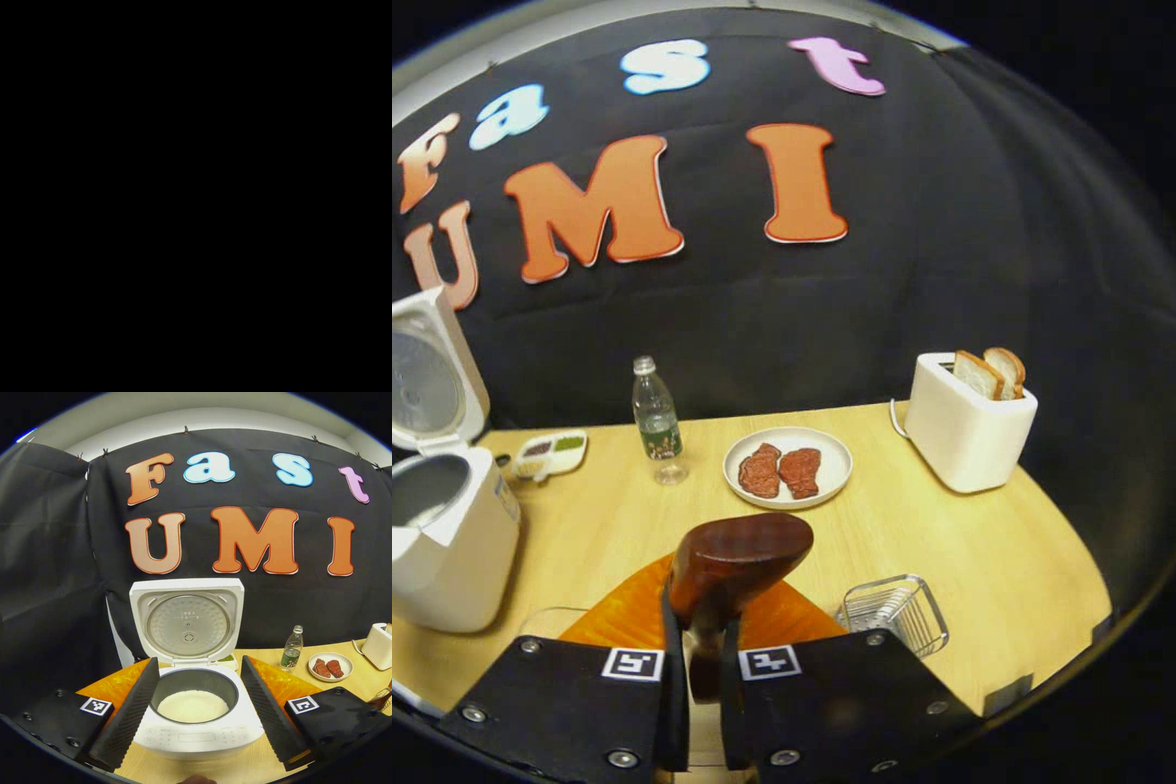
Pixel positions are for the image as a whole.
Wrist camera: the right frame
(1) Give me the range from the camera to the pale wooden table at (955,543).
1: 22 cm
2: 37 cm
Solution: 2
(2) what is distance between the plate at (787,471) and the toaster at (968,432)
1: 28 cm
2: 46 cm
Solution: 1
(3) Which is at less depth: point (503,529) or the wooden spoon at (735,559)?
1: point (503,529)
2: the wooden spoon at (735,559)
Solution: 2
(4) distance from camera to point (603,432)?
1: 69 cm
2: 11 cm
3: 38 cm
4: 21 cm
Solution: 1
